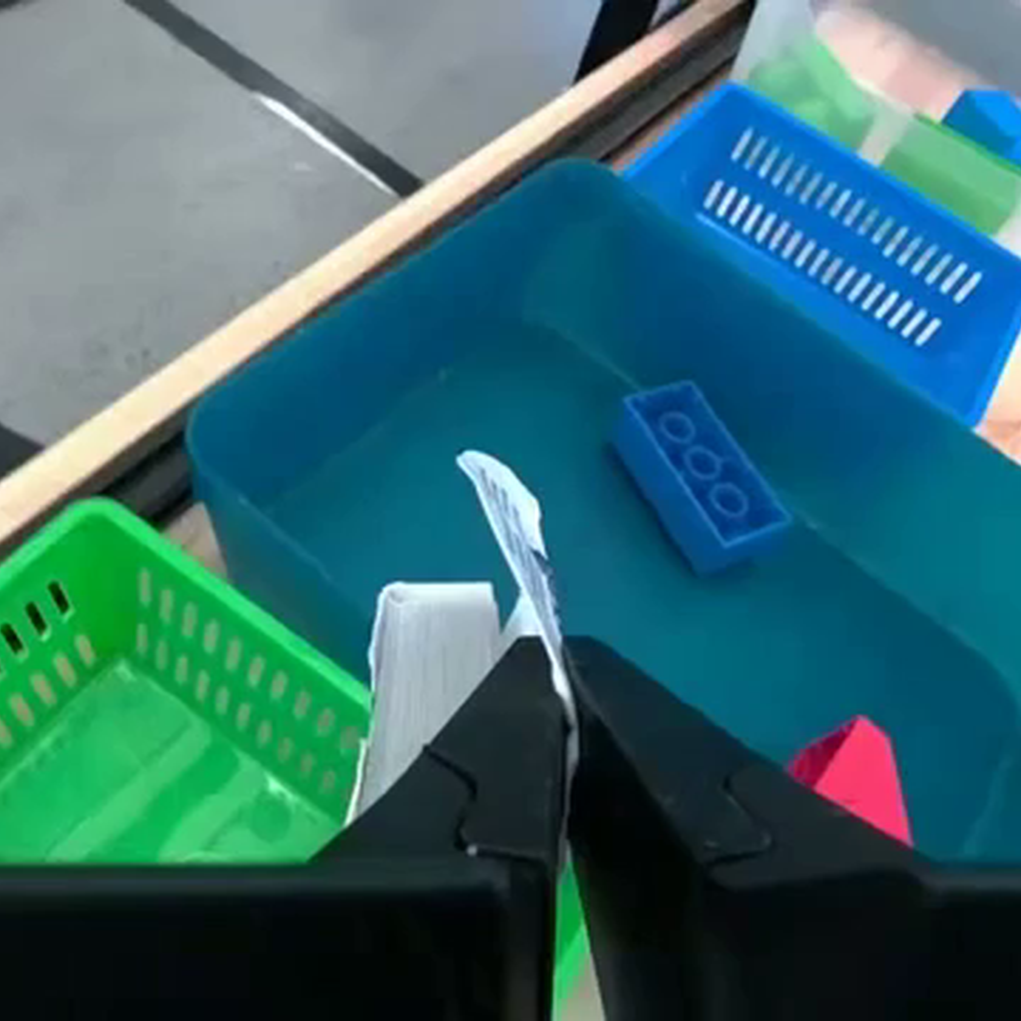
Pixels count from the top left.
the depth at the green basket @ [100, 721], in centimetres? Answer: 23.9
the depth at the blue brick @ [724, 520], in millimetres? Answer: 304
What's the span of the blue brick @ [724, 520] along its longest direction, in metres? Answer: 0.068
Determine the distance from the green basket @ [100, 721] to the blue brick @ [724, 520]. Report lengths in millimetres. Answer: 198
